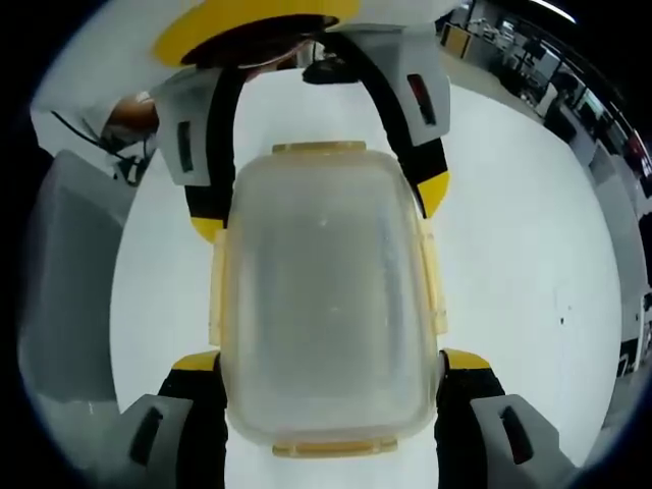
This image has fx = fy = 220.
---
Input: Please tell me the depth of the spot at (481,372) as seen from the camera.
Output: 67 mm.
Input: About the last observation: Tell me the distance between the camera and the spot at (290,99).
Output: 263 mm.
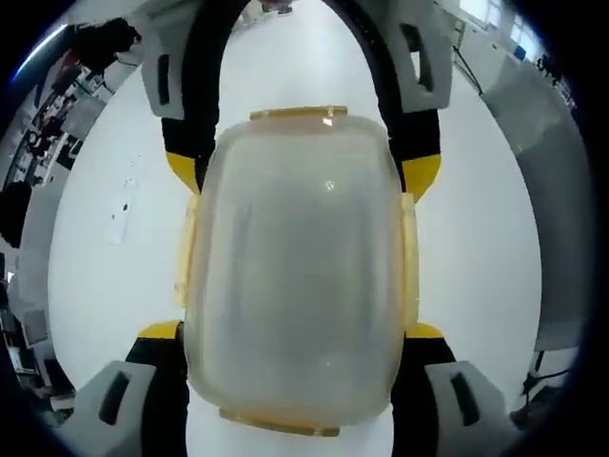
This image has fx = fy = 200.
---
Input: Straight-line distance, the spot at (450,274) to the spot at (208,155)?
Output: 199 mm.
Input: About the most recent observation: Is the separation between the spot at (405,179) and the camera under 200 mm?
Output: Yep.
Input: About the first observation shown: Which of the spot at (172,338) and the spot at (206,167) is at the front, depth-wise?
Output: The spot at (206,167).
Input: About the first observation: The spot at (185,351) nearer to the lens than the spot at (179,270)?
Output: Yep.
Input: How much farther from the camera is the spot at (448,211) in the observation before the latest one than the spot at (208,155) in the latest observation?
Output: 93 mm.
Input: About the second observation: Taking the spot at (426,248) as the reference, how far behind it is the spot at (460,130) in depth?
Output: 28 mm.
